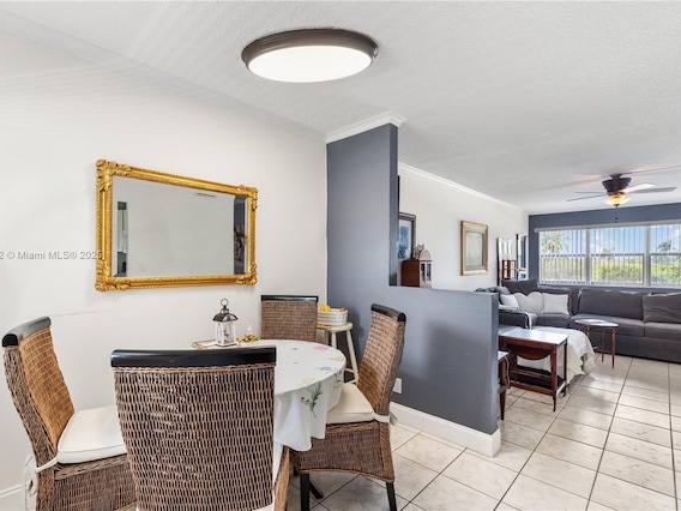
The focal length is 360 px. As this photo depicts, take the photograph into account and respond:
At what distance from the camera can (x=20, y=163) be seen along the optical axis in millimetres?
1754

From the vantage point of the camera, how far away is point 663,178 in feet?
15.5

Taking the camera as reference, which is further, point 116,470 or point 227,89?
point 227,89

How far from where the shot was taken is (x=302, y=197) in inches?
124

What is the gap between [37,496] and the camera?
4.34 ft

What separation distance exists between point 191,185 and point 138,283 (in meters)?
0.72

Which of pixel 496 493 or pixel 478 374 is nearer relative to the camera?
pixel 496 493

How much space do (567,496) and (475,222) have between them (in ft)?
14.4

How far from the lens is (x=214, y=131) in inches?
99.5

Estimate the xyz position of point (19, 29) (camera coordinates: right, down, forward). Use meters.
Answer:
(-1.60, -1.13, 1.73)

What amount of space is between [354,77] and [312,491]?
2.48m

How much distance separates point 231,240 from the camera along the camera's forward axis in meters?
2.60

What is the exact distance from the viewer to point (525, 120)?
2.91 m

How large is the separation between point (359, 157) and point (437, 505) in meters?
2.52

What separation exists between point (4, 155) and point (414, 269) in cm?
325

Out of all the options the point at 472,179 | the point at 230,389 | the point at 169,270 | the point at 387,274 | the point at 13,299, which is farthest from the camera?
the point at 472,179

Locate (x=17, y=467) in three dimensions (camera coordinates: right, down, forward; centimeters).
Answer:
(-163, 107, 175)

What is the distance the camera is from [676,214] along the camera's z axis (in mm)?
6419

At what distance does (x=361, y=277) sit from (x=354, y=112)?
4.42ft

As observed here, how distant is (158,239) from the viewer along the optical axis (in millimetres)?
2224

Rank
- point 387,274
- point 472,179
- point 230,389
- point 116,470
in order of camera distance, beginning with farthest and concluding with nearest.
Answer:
point 472,179 > point 387,274 > point 116,470 > point 230,389

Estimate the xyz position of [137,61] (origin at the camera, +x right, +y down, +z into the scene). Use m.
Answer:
(-1.20, -1.14, 2.06)

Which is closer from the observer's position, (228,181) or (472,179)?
(228,181)
